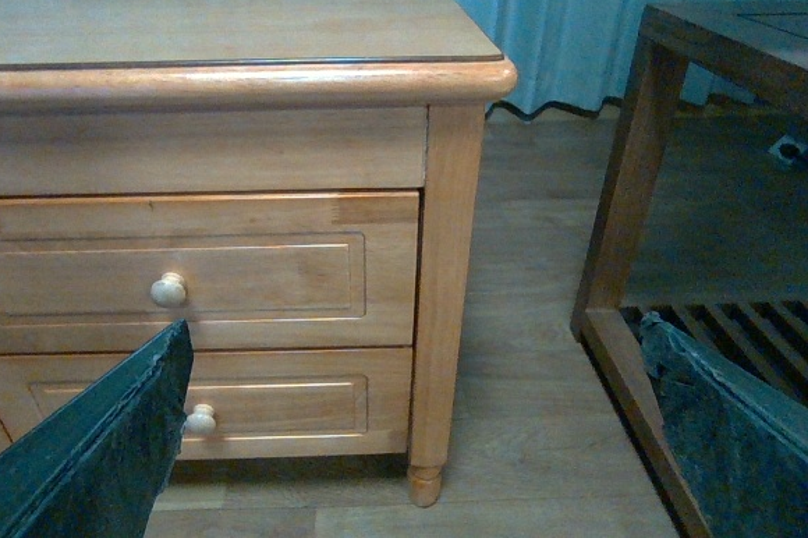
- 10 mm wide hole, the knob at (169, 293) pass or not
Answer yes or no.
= No.
